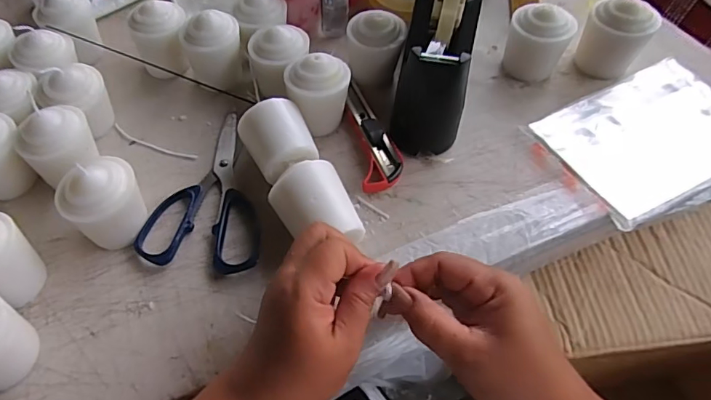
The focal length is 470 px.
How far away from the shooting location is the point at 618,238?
20.05 inches

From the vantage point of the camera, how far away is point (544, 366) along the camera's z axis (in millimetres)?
274

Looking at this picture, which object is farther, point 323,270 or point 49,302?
point 49,302

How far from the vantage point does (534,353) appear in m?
0.273

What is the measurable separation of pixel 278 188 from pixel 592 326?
0.324 meters

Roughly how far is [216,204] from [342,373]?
18.9 centimetres

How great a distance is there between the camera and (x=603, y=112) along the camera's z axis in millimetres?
472

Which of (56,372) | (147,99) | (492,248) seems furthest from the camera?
(147,99)

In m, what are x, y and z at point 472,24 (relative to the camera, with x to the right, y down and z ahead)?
(0.100, -0.154, 0.418)

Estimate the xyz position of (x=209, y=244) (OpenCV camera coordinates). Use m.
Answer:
(-0.119, 0.035, 0.371)

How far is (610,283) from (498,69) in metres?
0.235

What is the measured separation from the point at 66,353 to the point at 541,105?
18.31 inches

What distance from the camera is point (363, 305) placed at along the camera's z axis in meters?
0.281

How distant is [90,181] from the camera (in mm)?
316

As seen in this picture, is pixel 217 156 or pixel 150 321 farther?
pixel 217 156

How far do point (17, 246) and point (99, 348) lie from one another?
92 millimetres

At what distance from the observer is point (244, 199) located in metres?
0.391

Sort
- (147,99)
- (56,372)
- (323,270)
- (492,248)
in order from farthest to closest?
1. (147,99)
2. (492,248)
3. (56,372)
4. (323,270)

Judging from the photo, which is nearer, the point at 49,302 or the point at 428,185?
the point at 49,302

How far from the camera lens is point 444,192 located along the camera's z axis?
0.413m

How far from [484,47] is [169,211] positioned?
0.373 m

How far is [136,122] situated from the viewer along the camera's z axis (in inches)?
17.41

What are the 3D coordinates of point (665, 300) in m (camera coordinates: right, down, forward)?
(0.287, 0.091, 0.491)
